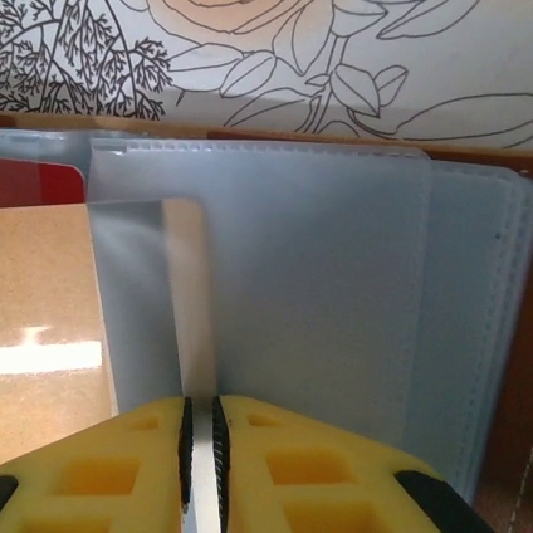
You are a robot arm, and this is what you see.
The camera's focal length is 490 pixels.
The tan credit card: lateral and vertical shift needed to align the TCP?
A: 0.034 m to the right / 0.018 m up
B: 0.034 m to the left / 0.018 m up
B
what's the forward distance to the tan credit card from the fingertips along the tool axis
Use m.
0.006 m
